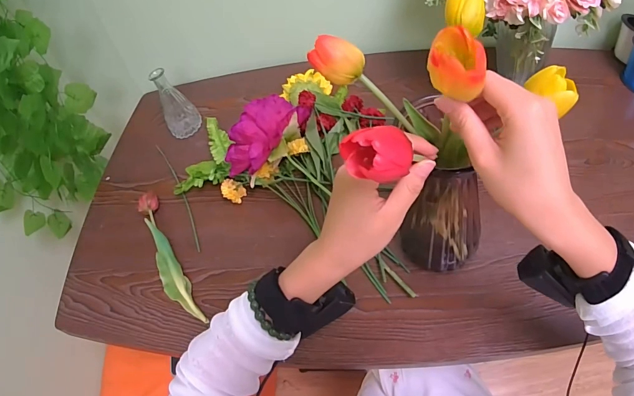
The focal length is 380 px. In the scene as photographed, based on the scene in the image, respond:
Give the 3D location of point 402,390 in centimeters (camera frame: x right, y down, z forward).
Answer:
(12.6, 30.7, 54.1)

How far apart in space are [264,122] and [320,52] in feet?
0.846

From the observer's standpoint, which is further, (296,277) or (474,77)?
(296,277)

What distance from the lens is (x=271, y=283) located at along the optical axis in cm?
32.3

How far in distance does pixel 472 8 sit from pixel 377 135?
182 mm

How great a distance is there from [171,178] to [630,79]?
91.2 centimetres

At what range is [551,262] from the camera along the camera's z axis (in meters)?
0.262

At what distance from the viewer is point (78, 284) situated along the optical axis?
592 mm

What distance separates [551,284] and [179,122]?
674 millimetres

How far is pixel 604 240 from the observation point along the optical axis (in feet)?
0.695

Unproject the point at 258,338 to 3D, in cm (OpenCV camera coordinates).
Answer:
(-5.3, 12.0, 31.1)

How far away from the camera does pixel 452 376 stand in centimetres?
51.3

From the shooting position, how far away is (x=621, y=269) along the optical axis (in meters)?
0.203

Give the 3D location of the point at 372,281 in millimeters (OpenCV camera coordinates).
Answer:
(67, 104, 468)

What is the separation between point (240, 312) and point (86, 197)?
0.650 metres

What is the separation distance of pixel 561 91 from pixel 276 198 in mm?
439

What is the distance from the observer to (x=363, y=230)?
0.948 feet

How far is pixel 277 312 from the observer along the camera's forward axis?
0.312 meters

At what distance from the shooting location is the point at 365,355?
427 mm
